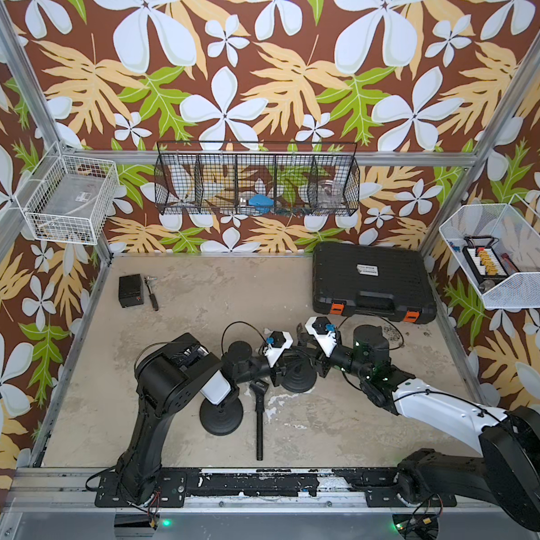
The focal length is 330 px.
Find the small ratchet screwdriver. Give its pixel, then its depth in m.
(148, 280), 1.135 m
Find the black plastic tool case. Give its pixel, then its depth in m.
(366, 277), 1.076 m
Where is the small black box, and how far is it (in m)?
(130, 291), 1.077 m
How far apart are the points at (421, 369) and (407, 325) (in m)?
0.15
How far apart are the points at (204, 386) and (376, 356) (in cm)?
33.7
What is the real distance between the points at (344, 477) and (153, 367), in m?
0.55
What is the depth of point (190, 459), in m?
0.81
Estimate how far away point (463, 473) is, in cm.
53.8
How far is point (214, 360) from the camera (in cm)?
58.5
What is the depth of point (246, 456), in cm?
80.7
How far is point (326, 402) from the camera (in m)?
0.89
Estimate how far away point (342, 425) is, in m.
0.85
